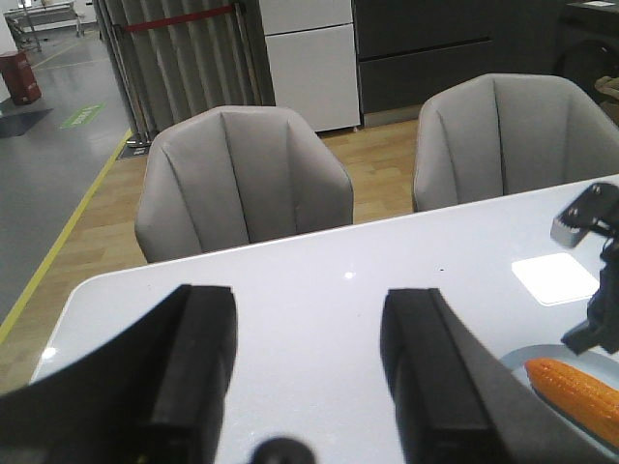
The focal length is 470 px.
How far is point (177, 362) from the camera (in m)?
0.087
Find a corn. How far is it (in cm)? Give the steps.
Position in the image: (585, 398)
Edges: (566, 413), (590, 376)
Span in the image = √((590 − 566)² + (413 − 376)²) = 44 px
True span ≈ 4.8 cm
Distance from the camera = focal length × true span ÷ span in the image = 470 × 4.8 ÷ 44 = 51.3 cm
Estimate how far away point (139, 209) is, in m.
1.044
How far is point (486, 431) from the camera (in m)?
0.069
